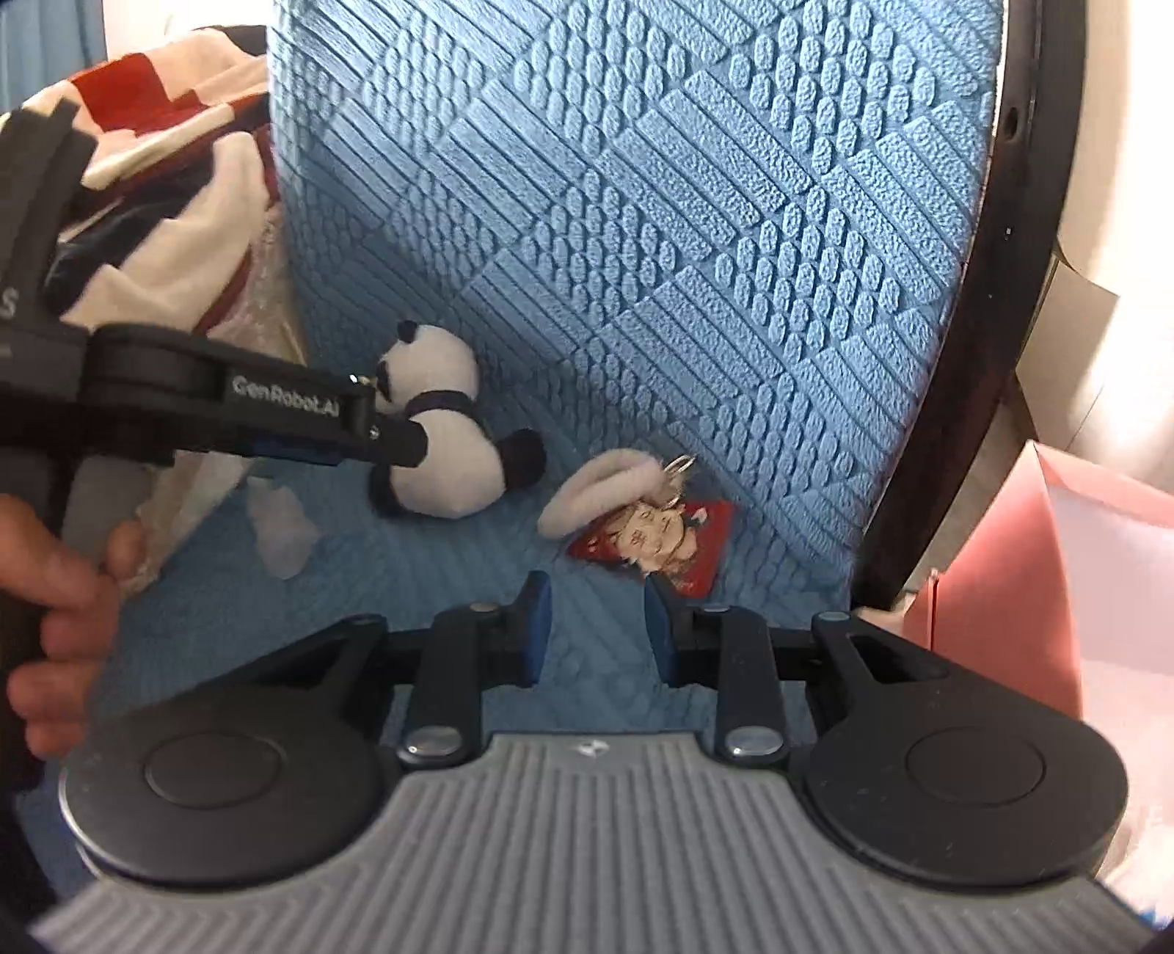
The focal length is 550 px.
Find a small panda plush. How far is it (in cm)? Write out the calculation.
Pixel: (425, 376)
Edge pixels: (454, 518), (466, 344)
Apparent span = √((466 - 454)² + (518 - 344)²) = 174 px
Real span ≈ 9.5 cm
Depth = focal length · real span / apparent span = 550 · 9.5 / 174 = 30.0 cm
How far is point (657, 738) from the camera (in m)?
0.058
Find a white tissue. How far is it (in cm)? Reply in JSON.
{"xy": [287, 534], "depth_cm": 26.4}
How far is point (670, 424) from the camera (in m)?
0.269
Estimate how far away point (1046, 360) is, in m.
0.810
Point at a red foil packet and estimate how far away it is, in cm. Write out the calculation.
Pixel: (679, 541)
Edge pixels: (606, 515), (721, 554)
Apparent span = √((721 - 606)² + (554 - 515)²) = 121 px
Real span ≈ 6.0 cm
Depth = focal length · real span / apparent span = 550 · 6.0 / 121 = 27.3 cm
